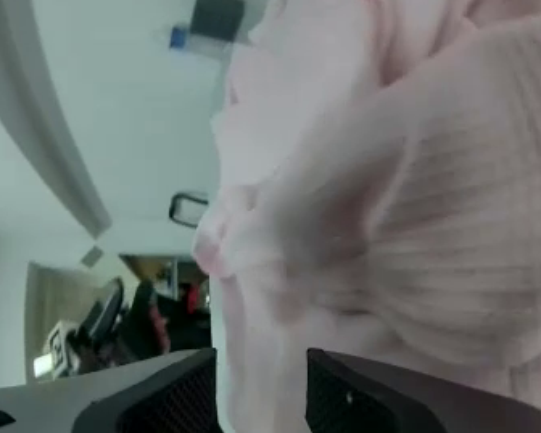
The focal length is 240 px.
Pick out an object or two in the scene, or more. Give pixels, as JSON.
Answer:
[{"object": "pink cloth", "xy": [409, 195]}]

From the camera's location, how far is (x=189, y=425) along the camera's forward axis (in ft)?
0.234

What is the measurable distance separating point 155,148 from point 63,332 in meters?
0.974

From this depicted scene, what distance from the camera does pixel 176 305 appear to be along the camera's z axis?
6.855 ft

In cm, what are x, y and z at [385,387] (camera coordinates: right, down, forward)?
(3.5, 5.0, 6.0)

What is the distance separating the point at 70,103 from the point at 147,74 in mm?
339

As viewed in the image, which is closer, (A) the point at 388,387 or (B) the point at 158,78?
(A) the point at 388,387

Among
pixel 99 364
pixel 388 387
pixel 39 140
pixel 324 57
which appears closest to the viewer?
pixel 388 387

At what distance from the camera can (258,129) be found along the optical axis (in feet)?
1.042

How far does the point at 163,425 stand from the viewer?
59 millimetres

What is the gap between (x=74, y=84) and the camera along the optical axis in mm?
637

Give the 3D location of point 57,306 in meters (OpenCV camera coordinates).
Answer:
(-3.641, 1.494, 3.131)

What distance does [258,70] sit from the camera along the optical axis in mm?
354

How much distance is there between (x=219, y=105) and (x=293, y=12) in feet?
1.458

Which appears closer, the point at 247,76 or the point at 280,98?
the point at 280,98

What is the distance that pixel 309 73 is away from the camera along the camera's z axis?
211mm

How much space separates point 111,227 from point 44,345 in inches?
113.26

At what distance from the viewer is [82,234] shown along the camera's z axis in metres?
1.550
